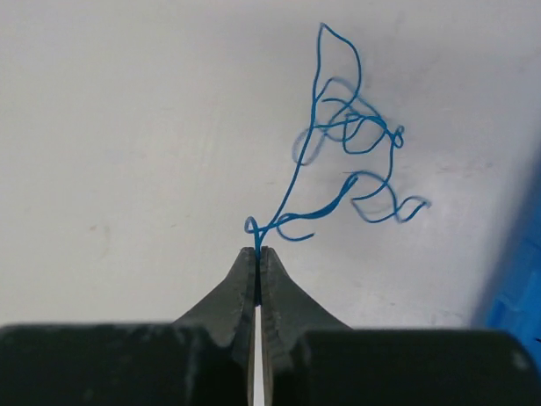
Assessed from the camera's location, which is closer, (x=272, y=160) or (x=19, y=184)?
(x=272, y=160)

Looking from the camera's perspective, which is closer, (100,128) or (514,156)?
(514,156)

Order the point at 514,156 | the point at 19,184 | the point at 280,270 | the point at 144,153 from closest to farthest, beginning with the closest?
the point at 280,270 < the point at 514,156 < the point at 144,153 < the point at 19,184

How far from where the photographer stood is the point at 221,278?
1.098 ft

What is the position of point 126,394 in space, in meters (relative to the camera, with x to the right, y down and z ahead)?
(-0.011, 0.015, 0.028)

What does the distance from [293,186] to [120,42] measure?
0.624 ft

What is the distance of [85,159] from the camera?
34.2 cm

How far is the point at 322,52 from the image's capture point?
285mm

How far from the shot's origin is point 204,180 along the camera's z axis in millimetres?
322

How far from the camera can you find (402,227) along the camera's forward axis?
0.963 ft

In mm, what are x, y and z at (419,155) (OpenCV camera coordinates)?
(109, -36, 282)

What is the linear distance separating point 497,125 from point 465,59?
5.1 centimetres

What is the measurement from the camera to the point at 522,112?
26.3 centimetres

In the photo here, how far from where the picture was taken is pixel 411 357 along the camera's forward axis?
3.1cm

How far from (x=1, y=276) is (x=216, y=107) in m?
0.298

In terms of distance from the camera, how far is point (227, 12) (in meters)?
0.295

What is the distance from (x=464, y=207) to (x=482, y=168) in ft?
0.101

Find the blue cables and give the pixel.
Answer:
(350, 144)
